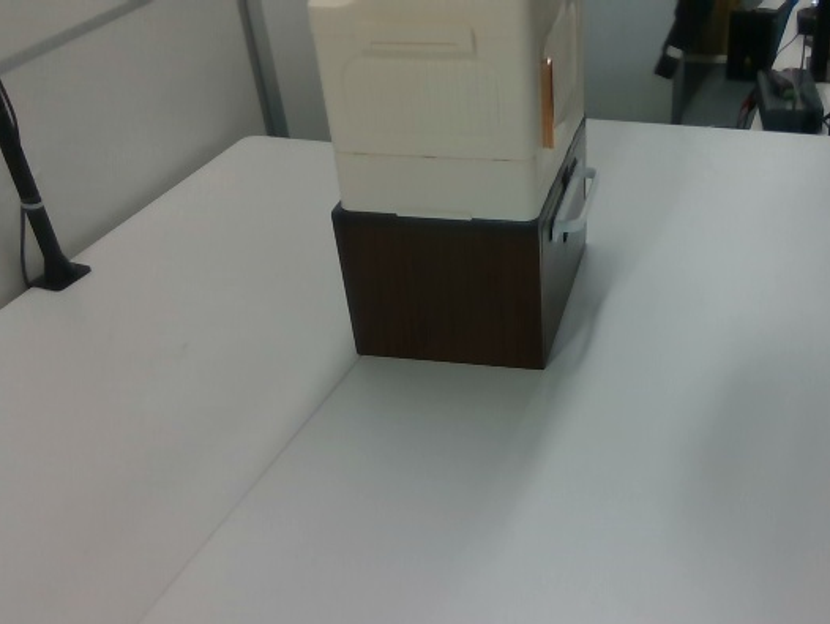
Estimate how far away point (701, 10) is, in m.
0.969
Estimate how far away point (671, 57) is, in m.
1.024
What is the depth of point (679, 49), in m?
1.017
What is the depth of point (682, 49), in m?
1.023
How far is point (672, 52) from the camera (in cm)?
102.3
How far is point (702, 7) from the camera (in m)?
0.966
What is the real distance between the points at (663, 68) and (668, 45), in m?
0.024
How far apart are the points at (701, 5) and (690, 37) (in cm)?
3.3
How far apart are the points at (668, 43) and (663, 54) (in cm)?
1.3
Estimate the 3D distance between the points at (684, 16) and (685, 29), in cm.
11.1
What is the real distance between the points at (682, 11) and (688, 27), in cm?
11.2
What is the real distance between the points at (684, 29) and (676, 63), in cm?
7.6
